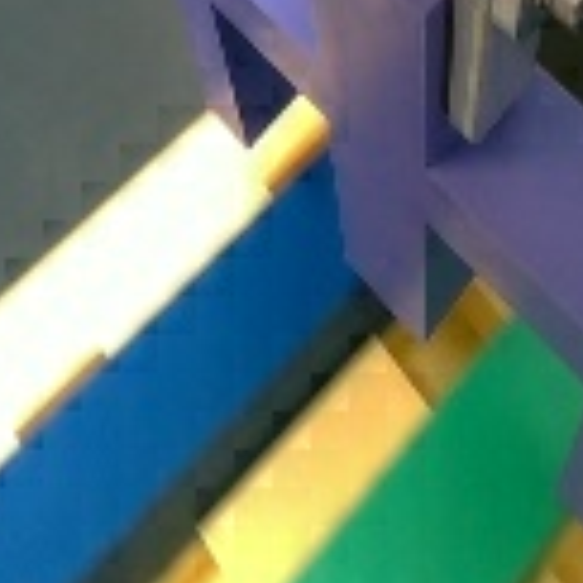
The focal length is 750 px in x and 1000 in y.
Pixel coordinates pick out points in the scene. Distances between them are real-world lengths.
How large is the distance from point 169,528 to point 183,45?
21.4 cm

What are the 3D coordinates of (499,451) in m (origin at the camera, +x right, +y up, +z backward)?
(0.054, -0.031, -0.194)

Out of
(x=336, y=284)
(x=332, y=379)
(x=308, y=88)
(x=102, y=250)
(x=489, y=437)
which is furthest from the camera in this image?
(x=102, y=250)

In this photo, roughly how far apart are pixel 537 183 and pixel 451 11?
3.5 cm

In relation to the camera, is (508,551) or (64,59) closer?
(508,551)

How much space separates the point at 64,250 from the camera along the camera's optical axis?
279 millimetres

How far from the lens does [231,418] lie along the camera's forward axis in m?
0.215

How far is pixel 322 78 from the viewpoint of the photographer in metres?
0.163

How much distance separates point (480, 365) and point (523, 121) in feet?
0.227

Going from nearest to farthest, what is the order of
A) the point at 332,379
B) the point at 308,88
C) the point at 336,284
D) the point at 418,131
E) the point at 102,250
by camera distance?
the point at 418,131 → the point at 308,88 → the point at 336,284 → the point at 332,379 → the point at 102,250

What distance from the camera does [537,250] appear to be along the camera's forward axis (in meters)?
0.139

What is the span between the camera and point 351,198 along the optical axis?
189 millimetres

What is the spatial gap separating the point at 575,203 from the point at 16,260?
0.897 ft

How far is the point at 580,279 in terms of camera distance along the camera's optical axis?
0.136 metres

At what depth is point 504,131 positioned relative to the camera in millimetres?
148

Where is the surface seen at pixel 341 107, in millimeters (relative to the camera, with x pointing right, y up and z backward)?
(11, 31, -164)

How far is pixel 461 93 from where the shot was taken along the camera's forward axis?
0.431 ft

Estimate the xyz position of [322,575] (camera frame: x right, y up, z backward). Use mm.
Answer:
(8, -52, -191)

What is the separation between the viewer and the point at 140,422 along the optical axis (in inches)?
8.56

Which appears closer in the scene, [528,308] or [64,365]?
[528,308]

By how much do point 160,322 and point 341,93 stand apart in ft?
0.301

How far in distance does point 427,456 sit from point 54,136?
0.813 ft
